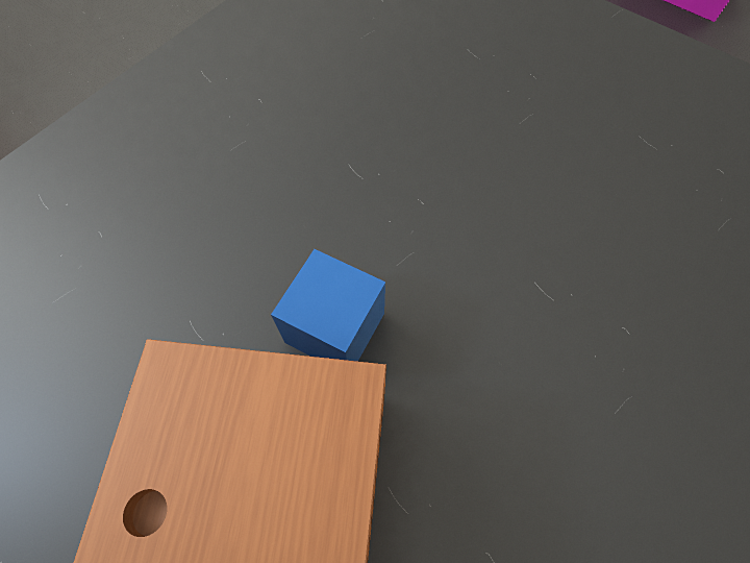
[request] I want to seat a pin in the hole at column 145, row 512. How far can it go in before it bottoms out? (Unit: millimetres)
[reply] 9
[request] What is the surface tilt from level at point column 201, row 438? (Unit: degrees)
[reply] 0
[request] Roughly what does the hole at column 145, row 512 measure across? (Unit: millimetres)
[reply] 18
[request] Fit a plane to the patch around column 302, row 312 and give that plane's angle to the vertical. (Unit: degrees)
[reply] 90
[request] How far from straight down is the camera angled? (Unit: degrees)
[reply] 26
